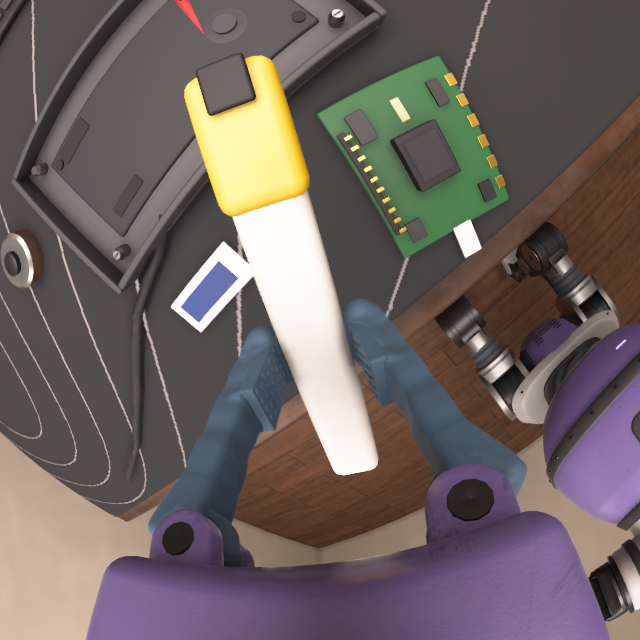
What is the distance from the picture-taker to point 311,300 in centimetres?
11.2

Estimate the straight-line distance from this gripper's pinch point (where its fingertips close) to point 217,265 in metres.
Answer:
0.226

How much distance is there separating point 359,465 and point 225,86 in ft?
0.605

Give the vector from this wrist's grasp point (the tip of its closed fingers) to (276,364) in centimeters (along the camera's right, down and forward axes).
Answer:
(-1.6, 0.9, -1.2)

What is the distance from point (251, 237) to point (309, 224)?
0.020 m

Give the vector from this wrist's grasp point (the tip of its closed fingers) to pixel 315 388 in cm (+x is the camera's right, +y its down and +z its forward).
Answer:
(-0.1, 2.0, -0.4)

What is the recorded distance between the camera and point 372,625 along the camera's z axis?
0.025 m

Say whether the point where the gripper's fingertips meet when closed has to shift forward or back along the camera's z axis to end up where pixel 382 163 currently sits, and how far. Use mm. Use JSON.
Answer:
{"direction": "forward", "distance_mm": 139}

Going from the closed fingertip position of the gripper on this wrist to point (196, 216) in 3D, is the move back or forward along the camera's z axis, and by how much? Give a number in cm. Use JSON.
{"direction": "forward", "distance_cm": 16.3}

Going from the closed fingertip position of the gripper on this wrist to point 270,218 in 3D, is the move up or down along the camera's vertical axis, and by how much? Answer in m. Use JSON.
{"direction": "up", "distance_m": 0.043}

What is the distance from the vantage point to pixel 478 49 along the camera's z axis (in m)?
0.208

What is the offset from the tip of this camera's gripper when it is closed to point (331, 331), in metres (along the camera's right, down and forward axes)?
(0.006, -0.005, -0.017)

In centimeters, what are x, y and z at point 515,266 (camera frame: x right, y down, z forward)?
(72.2, -19.8, 96.3)

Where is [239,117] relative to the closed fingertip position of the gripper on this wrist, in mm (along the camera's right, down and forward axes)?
(-23, -72, -58)

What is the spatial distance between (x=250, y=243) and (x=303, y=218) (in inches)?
0.79

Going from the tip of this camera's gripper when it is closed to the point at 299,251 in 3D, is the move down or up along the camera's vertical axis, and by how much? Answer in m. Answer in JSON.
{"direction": "up", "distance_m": 0.033}

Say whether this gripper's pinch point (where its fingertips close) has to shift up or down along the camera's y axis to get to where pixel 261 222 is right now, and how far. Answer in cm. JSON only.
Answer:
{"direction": "up", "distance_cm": 4.2}

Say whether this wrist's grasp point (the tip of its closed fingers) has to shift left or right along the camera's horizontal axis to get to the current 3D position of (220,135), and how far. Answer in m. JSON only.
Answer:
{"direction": "left", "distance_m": 0.030}

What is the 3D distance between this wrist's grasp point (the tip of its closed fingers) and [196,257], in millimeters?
244

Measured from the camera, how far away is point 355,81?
0.237 meters
